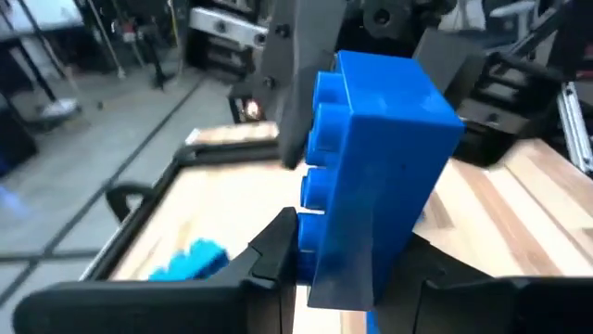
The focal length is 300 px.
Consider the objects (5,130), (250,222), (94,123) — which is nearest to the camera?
(250,222)

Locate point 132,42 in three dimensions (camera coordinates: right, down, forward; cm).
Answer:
(-219.2, -167.5, 391.7)

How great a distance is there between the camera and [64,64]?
144.10 inches

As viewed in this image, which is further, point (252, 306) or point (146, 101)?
point (146, 101)

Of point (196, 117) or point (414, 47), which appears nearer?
point (414, 47)

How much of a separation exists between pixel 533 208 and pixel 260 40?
0.469 m

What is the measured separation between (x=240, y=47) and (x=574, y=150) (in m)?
0.581

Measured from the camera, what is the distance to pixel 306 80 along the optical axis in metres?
0.106

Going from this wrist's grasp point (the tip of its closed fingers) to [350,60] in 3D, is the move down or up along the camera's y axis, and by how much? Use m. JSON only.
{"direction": "up", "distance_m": 0.046}

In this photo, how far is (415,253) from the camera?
0.069m

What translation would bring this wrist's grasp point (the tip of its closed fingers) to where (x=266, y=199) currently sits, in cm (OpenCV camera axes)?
(-6.8, 3.4, 41.5)

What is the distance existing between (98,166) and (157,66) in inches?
80.31

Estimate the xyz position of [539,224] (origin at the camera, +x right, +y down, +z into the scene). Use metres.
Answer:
(0.327, 0.074, 0.403)

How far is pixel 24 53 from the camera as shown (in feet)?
10.799

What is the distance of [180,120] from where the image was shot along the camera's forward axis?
3104 mm

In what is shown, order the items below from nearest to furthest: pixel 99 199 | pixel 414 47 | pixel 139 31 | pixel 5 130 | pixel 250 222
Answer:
1. pixel 414 47
2. pixel 250 222
3. pixel 99 199
4. pixel 5 130
5. pixel 139 31

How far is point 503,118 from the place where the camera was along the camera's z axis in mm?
150

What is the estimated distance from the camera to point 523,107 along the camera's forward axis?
153 millimetres

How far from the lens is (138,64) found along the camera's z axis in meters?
4.176

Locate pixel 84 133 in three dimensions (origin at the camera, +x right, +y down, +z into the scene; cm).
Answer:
(-229.0, -38.8, 317.1)

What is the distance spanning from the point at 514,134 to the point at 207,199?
48.8 centimetres

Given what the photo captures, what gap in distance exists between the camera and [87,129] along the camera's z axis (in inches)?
127.39

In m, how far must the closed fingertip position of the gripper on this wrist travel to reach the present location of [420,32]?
0.101

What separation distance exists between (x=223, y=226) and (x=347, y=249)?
0.434 metres

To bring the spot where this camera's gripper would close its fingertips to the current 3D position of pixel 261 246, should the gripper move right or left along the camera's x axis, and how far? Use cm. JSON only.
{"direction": "left", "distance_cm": 1.9}

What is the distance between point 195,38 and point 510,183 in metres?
0.517

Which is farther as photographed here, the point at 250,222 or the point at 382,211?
the point at 250,222
